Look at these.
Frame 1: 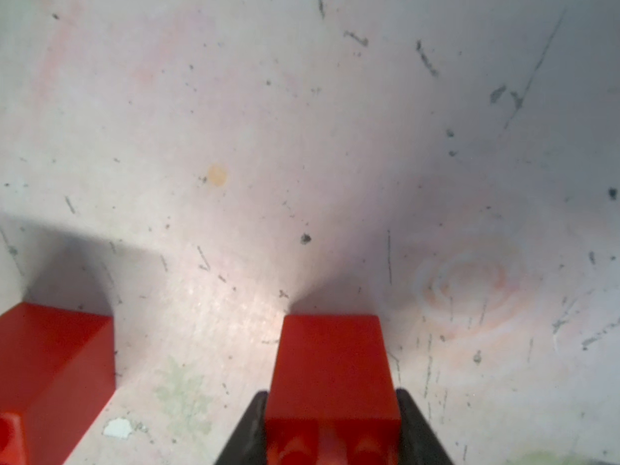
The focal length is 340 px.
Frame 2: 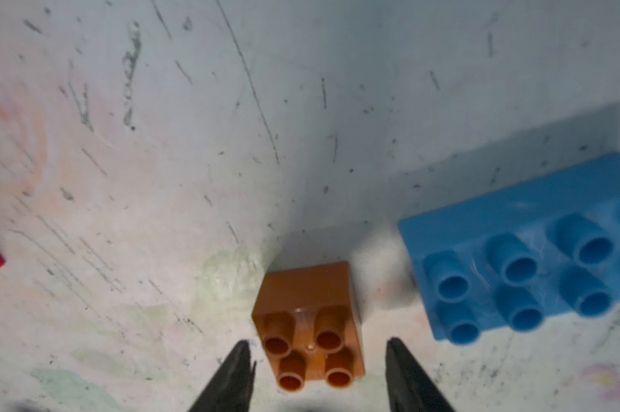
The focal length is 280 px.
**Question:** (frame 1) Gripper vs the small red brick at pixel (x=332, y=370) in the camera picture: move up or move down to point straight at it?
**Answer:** Up, toward the small red brick at pixel (x=332, y=370).

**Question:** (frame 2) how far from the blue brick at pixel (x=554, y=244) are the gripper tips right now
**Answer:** 0.077 m.

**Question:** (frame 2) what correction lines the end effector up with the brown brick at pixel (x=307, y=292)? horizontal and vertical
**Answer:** Just 0.003 m to the left and 0.021 m up.

